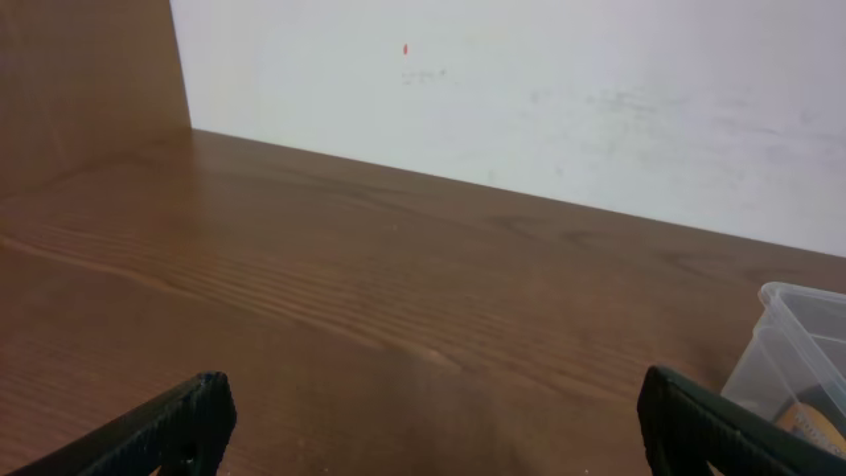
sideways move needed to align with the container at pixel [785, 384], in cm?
20.1 cm right

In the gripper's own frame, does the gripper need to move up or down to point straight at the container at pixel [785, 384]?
down

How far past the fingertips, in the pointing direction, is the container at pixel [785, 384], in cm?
10.7 cm

